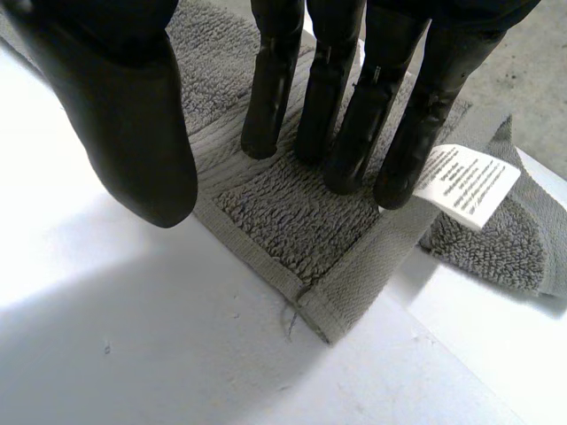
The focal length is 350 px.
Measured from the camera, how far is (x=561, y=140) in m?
0.52

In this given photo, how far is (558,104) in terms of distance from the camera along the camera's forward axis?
512 mm

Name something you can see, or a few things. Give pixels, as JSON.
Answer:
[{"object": "white label", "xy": [467, 183]}, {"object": "towel", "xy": [284, 208]}]

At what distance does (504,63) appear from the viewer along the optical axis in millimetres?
537

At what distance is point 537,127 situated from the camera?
535mm

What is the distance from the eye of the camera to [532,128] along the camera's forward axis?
1.764 ft

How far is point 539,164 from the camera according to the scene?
541mm

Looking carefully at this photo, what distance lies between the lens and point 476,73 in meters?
0.56

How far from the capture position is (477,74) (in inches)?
22.15
